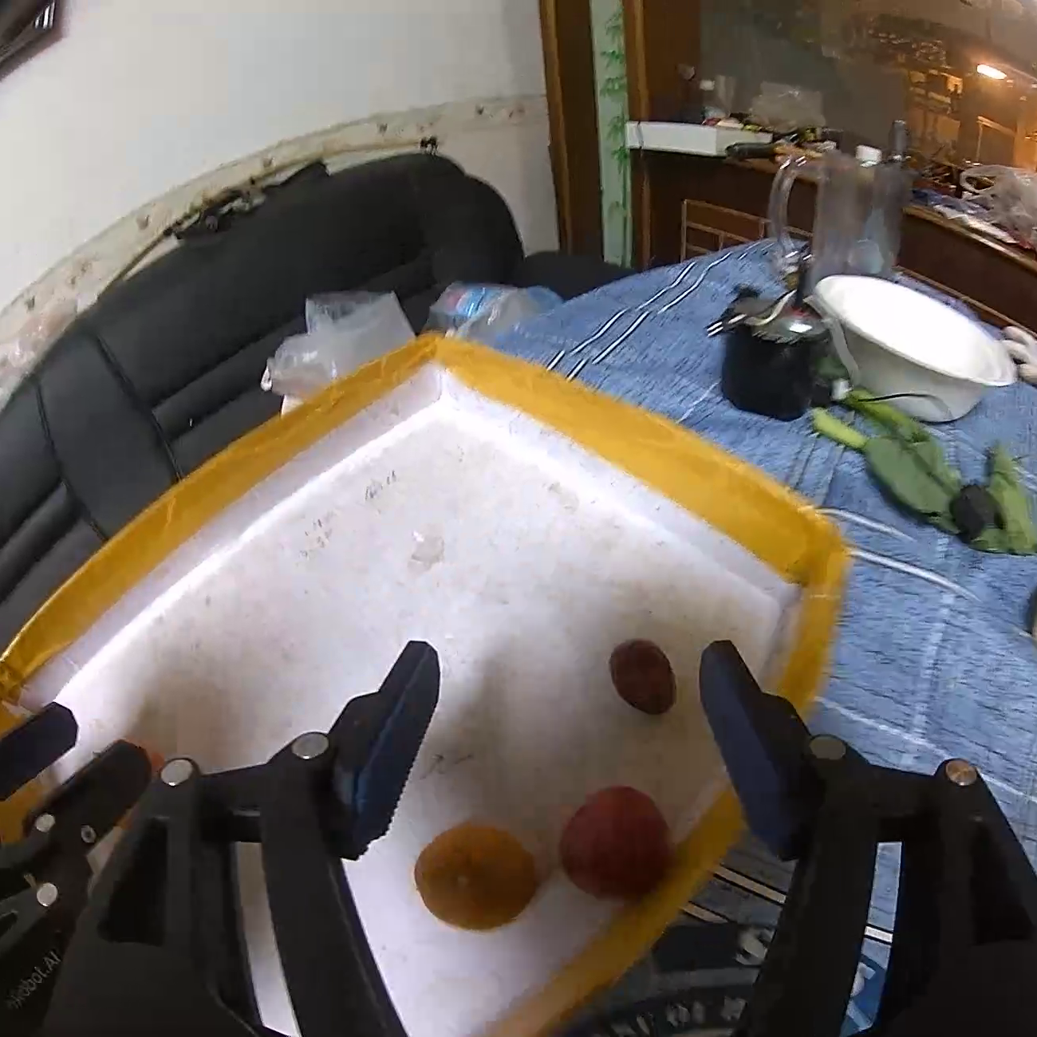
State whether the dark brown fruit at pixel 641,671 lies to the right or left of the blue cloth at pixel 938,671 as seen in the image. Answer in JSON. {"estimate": "left"}
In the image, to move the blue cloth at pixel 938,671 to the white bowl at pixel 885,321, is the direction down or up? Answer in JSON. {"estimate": "up"}
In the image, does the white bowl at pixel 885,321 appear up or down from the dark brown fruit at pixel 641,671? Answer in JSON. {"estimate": "up"}
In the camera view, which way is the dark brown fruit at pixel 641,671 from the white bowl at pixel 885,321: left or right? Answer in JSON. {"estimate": "left"}
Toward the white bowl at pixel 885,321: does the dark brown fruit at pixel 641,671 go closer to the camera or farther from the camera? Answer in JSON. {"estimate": "farther"}
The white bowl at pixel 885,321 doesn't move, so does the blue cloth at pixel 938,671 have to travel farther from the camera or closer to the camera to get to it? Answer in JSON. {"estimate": "farther"}
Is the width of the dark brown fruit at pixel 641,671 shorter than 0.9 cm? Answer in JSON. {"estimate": false}
